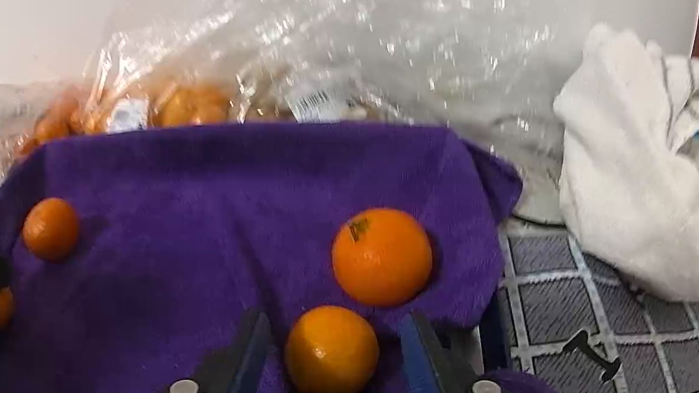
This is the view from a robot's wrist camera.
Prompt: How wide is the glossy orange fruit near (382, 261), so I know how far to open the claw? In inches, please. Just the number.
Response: 1.6

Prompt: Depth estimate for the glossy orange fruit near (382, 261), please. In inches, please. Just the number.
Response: 5.7

